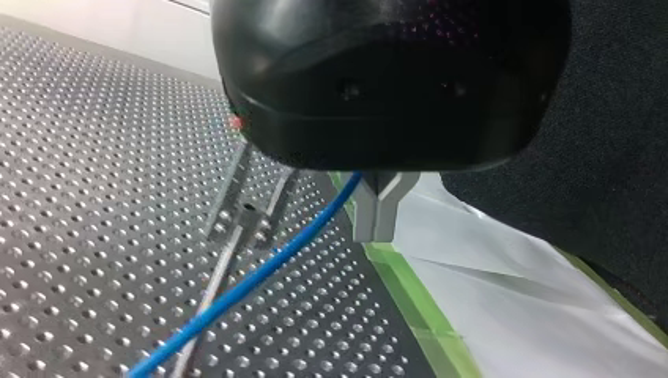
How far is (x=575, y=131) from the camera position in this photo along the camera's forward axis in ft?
2.565

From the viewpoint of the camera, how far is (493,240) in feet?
2.390

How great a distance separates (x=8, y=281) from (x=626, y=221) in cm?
79.8

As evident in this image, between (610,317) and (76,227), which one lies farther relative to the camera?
(610,317)

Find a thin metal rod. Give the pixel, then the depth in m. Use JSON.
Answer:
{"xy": [221, 268], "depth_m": 0.232}

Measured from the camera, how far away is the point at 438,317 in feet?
1.453

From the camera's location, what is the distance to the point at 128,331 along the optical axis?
28.6 cm

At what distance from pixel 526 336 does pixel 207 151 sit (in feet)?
1.309

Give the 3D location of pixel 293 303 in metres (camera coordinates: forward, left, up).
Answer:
(0.373, 0.035, -0.077)

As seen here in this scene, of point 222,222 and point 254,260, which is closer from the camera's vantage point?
point 222,222

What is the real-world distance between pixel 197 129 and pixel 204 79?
23.0cm

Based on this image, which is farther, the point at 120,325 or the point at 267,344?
the point at 267,344

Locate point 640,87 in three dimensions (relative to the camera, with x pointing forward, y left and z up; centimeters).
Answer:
(73.4, -46.1, 17.8)

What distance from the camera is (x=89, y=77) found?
60.3cm

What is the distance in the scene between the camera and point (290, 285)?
39.1 centimetres

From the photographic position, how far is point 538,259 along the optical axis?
0.724 metres

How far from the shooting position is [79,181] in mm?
400

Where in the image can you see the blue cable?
(260,273)

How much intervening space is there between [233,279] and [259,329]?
0.178ft
